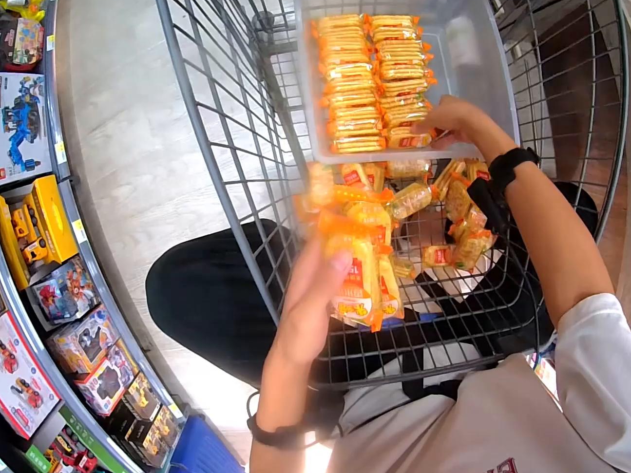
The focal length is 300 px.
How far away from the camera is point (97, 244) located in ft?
3.42

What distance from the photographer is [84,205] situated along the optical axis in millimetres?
1015

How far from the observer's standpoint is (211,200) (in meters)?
1.01

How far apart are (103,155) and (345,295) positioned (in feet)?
3.84

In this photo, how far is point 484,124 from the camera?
30.2 centimetres

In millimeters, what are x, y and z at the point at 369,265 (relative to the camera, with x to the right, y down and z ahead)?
(39, 21, 218)

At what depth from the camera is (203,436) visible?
1.20 metres

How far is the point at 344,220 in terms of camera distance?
228mm

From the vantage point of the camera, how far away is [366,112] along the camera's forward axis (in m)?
0.46

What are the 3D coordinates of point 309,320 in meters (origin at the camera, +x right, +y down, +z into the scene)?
(-0.004, 0.060, 0.210)

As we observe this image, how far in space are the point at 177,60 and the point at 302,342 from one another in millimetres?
224

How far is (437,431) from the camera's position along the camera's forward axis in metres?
0.27

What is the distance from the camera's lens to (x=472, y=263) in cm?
47.5

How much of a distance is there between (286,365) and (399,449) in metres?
0.18

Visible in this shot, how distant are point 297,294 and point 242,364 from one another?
0.575ft

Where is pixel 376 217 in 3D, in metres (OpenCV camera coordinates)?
(0.051, -0.016, 0.248)
